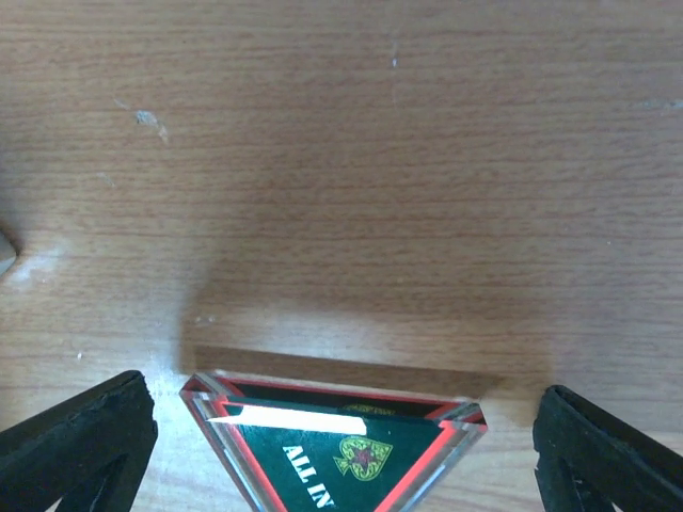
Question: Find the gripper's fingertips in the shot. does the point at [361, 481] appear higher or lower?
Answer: lower

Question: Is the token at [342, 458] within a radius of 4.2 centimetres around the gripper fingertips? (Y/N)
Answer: Y

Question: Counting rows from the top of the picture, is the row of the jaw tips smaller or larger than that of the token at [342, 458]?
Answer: smaller

